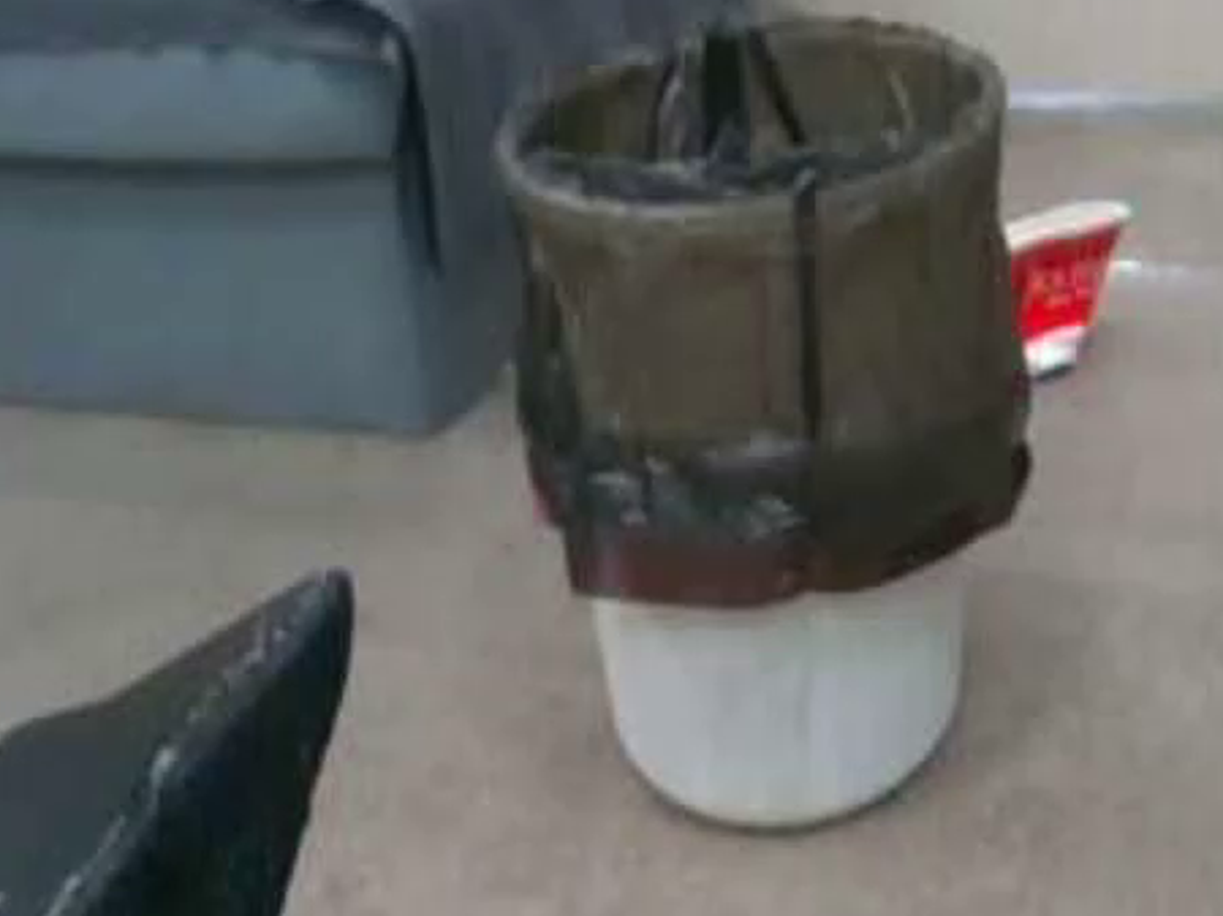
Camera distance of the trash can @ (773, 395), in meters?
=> Approx. 0.555 m
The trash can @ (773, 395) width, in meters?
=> Approx. 0.232 m
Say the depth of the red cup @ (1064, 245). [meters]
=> Approx. 1.004 m
